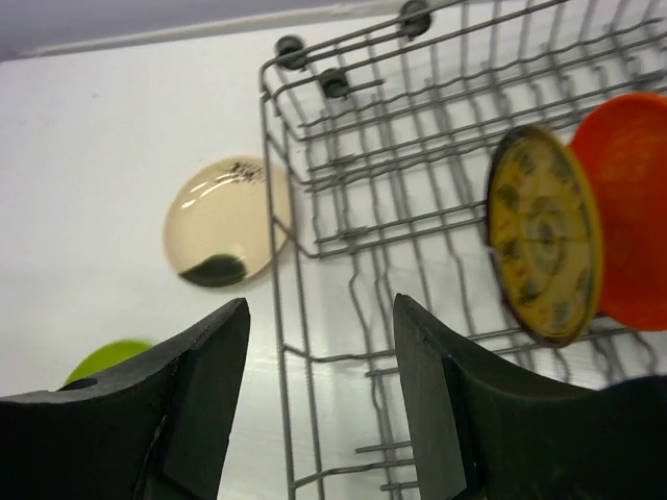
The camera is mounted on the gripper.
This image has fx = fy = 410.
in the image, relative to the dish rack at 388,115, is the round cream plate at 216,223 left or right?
left

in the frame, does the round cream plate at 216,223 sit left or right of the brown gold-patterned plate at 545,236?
left

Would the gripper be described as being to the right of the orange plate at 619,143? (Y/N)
N

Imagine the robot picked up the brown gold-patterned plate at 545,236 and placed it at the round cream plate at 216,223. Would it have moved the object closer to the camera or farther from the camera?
farther

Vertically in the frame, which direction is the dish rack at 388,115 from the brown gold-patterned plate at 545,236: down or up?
up

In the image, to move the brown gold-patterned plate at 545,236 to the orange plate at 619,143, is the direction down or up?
up

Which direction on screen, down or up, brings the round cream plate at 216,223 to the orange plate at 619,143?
up

